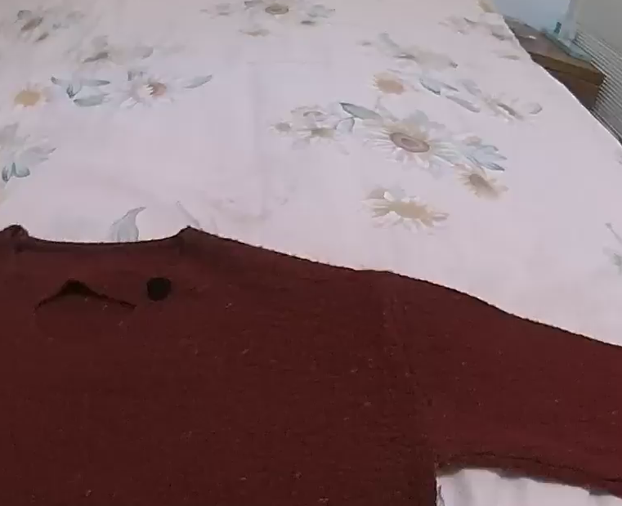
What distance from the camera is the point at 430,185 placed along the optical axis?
0.561 metres

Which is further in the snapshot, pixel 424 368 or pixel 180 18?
pixel 180 18

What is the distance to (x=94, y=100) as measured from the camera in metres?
0.677

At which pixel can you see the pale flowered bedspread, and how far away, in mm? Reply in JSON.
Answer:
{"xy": [240, 93], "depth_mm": 703}

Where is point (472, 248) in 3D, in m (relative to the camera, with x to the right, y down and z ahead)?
(0.159, -0.009, 0.486)

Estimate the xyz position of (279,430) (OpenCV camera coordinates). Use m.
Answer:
(-0.021, 0.114, 0.313)

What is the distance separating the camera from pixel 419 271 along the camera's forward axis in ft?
1.477

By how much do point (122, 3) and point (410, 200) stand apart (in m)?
0.900

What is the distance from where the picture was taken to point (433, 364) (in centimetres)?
36.2

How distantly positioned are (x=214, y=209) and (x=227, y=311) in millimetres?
141

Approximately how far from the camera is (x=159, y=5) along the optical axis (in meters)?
1.035

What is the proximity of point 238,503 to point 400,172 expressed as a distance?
415 millimetres

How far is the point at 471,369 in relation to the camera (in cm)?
36.3

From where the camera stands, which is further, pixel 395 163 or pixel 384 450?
pixel 395 163

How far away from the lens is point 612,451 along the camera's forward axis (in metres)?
0.325

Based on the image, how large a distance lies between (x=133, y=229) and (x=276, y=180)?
0.159m

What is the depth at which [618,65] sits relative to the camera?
1541mm

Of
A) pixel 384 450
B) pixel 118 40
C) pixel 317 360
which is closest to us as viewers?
pixel 384 450
